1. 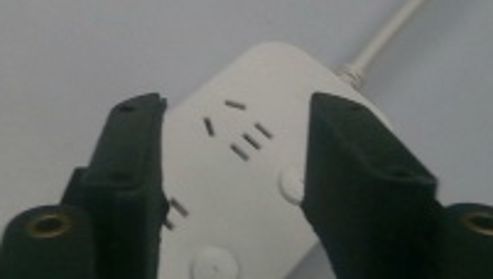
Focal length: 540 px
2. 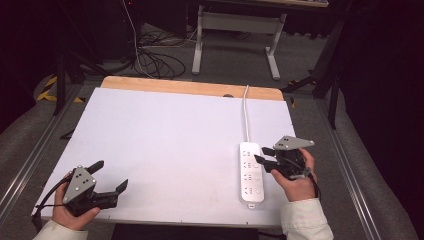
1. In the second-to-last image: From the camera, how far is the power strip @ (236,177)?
18.3cm.
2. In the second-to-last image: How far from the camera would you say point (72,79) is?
22.5cm.
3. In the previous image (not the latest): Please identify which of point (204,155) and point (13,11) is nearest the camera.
Point (204,155).
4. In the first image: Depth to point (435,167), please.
23.6cm.
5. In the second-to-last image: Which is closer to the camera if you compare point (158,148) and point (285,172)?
Point (158,148).
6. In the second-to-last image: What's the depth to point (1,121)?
21.0cm.
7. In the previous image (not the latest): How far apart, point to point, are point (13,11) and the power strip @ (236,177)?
14.0cm.
